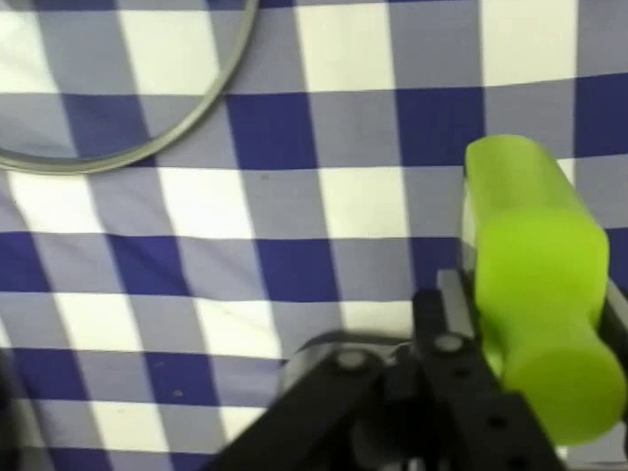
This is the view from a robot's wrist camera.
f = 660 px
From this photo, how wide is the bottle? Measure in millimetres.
about 31 mm
